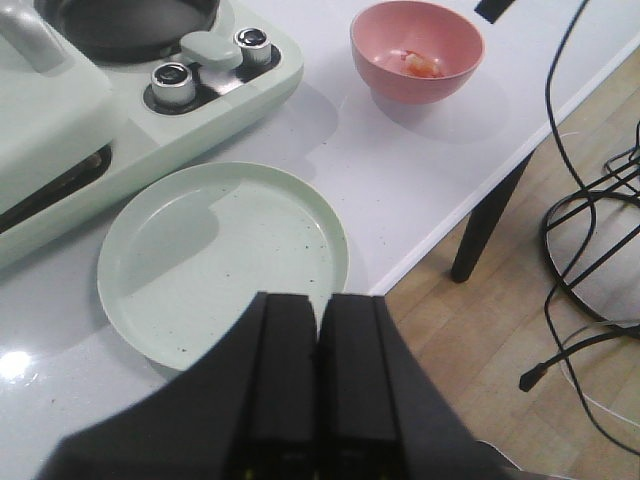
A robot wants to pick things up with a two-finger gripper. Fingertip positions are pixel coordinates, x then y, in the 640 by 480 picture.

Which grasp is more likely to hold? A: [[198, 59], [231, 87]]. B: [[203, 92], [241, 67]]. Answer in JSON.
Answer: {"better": "B", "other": "too_narrow"}

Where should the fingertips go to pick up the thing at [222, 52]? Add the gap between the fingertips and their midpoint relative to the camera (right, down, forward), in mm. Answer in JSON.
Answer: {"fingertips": [[175, 87], [249, 58]], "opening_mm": 71, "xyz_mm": [-90, -123, 415]}

